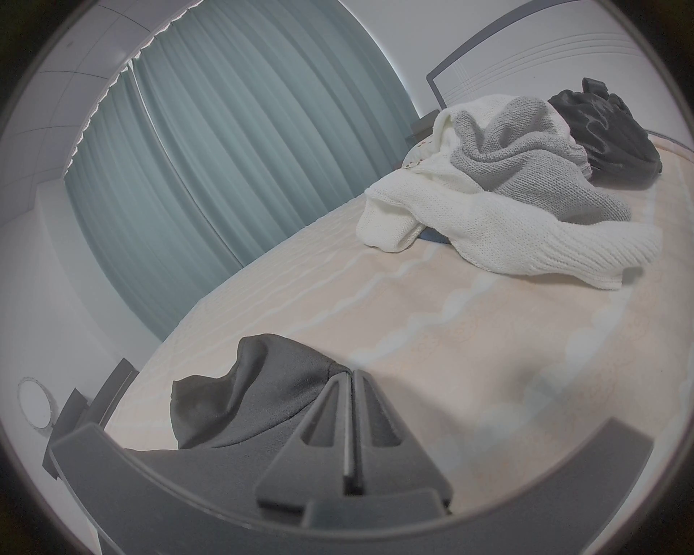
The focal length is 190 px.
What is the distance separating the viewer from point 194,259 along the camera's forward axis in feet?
4.367

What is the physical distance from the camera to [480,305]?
4.24 inches

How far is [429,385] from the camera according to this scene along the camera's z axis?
0.088 m

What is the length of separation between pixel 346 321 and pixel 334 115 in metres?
1.433

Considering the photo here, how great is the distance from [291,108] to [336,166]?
518mm

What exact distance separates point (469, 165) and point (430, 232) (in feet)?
0.284

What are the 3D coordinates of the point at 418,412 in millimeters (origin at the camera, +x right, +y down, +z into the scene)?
(37, 68, 79)

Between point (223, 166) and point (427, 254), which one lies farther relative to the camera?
point (223, 166)

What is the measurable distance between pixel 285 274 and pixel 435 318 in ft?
1.172

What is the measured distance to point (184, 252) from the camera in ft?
4.225

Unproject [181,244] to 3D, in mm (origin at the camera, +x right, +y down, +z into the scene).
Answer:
(-1398, -275, 1256)

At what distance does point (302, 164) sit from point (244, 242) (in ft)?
2.379

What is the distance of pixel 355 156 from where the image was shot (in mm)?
1184

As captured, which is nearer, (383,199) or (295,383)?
(295,383)

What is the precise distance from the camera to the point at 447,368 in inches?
3.53

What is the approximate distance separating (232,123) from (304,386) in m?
1.598

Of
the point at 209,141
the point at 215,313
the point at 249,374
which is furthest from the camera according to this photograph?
the point at 209,141

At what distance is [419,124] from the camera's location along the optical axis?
1078 millimetres

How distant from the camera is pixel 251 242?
1.337 m

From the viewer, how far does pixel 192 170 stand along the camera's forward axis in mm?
1029

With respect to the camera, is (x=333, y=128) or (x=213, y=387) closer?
(x=213, y=387)

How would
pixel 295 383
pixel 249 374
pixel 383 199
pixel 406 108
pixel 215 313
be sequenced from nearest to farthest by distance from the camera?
pixel 295 383 < pixel 249 374 < pixel 383 199 < pixel 215 313 < pixel 406 108

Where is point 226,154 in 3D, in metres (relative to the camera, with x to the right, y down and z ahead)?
(-0.844, -0.862, 1.036)
